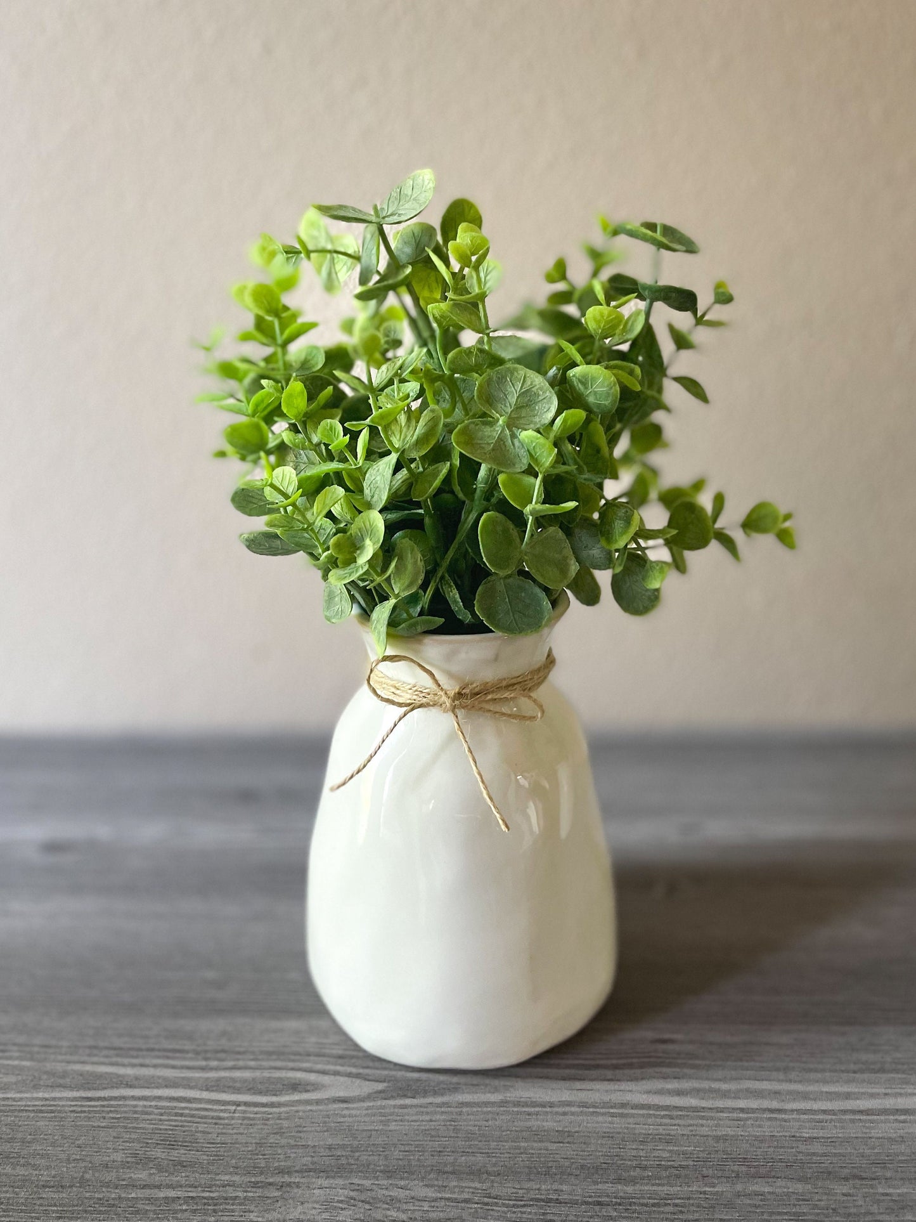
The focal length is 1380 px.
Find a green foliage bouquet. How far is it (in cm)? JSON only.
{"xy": [466, 424], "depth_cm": 49.2}
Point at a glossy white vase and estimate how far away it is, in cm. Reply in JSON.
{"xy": [461, 880], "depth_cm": 55.2}
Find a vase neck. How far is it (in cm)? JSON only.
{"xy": [464, 654], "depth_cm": 53.6}
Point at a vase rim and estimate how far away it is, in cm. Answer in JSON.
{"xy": [470, 637], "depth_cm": 53.3}
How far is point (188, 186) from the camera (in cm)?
75.3
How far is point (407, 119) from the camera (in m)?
0.738
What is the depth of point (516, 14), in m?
0.720
